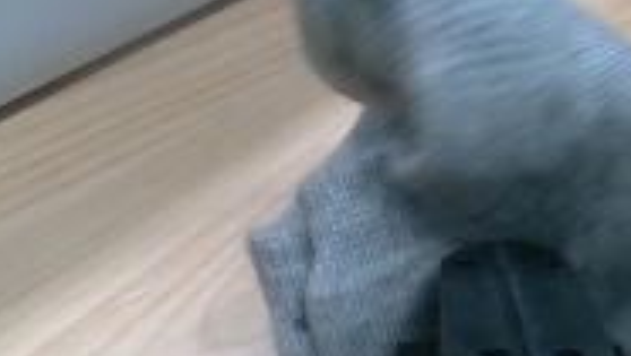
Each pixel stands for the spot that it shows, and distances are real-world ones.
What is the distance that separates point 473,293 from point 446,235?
1.1 centimetres

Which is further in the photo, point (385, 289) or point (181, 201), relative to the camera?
point (181, 201)

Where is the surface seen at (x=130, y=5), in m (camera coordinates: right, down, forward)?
(-0.037, -0.035, 0.162)

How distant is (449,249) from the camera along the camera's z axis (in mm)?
80

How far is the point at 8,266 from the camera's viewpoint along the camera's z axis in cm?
13.5

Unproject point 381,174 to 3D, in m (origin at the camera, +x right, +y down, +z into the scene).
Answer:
(0.007, 0.000, 0.081)

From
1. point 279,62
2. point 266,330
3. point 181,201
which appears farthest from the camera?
point 279,62

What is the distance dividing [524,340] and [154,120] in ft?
0.364

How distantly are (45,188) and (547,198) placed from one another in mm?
103

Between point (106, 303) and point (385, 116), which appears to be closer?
point (385, 116)

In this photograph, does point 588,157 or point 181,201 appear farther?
point 181,201

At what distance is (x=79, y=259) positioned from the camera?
13.5cm

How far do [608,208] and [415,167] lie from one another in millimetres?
21

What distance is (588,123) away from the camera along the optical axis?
0.071 meters

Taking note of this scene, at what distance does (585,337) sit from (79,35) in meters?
0.128

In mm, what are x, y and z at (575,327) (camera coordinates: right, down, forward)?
(23, 13, 62)

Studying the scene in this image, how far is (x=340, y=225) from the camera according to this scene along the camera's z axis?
0.272ft

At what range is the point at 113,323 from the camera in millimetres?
125

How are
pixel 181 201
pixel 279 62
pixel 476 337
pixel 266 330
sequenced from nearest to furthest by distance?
pixel 476 337
pixel 266 330
pixel 181 201
pixel 279 62

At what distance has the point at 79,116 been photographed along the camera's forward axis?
159 millimetres

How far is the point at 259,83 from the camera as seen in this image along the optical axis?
0.534 feet

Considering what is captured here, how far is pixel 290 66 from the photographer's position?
0.545ft
